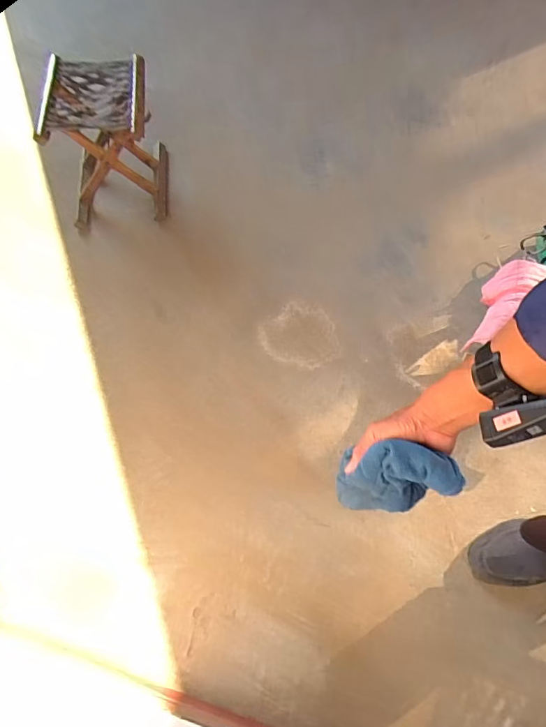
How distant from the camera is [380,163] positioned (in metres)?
1.302

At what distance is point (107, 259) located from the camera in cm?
110.4

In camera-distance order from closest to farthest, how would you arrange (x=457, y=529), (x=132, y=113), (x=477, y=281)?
(x=457, y=529) < (x=132, y=113) < (x=477, y=281)

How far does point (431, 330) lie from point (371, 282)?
0.609 ft

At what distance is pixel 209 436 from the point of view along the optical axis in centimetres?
92.4

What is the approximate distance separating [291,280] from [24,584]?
2.699ft

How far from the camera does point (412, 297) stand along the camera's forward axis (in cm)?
108.9

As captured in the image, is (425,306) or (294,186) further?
(294,186)

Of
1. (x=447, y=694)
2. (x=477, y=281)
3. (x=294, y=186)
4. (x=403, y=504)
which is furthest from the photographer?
(x=294, y=186)

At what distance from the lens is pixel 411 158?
1.315m

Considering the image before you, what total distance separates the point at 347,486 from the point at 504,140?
1410 millimetres

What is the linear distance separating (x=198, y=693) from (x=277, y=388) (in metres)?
0.559

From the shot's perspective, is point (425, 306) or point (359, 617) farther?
point (425, 306)

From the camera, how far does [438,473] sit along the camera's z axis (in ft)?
1.633

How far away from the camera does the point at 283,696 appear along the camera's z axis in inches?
28.42

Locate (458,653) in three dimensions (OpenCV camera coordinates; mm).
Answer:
(316, 494, 756)

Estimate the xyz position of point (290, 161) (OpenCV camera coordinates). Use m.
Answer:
(0.054, -0.615, 1.353)

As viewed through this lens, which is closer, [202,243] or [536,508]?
[536,508]

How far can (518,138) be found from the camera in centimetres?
145.1

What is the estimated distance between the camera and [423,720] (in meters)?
0.711

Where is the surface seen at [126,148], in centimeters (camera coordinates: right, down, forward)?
(-38.8, -56.9, 117.3)

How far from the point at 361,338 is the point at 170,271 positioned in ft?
1.597

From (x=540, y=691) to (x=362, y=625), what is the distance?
30.6 centimetres
